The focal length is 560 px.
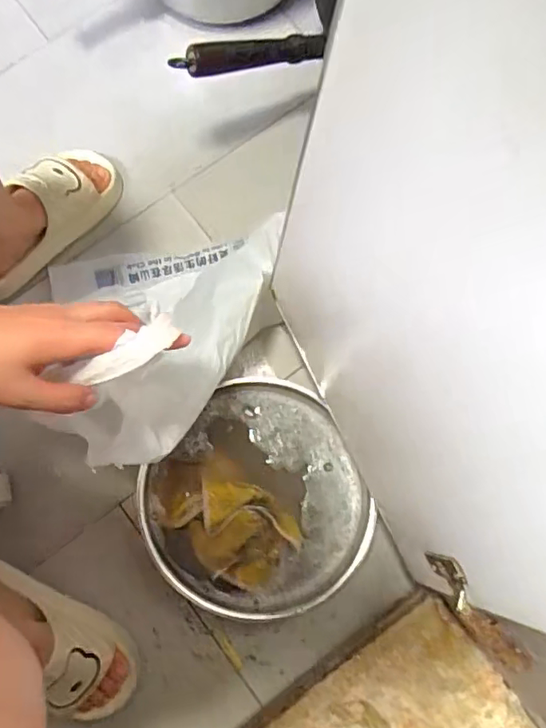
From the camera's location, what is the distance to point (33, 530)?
2.023 ft

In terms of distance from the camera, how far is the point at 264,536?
2.012 feet

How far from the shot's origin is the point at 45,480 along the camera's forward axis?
636 millimetres

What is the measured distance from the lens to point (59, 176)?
2.154 ft

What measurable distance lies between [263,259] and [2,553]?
0.435 m

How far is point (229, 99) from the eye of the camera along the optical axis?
72.6 cm

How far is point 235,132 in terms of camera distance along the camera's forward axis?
0.766 meters

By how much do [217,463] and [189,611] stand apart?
17.4cm

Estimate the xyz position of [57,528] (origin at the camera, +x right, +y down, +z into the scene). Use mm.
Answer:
(-253, 193, 627)

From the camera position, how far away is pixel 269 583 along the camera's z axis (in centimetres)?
60.3

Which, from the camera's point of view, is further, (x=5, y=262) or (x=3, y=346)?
(x=5, y=262)

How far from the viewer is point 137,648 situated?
0.614 metres

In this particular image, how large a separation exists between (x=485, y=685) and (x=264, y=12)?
32.64 inches

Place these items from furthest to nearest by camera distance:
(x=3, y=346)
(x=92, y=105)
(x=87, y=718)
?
(x=92, y=105) → (x=87, y=718) → (x=3, y=346)

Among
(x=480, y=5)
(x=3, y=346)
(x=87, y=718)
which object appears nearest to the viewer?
(x=3, y=346)

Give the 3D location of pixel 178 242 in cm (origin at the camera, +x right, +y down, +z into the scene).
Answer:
(-12.2, -15.2, 70.6)

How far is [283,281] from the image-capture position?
1.981 feet

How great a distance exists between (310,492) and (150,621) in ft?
0.769

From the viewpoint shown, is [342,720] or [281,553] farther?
[281,553]

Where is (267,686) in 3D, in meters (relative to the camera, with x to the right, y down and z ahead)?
(-0.008, 0.366, 0.626)

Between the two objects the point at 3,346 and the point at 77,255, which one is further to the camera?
the point at 77,255

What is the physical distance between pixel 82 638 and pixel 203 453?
23.6 centimetres

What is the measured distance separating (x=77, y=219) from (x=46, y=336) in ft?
1.336
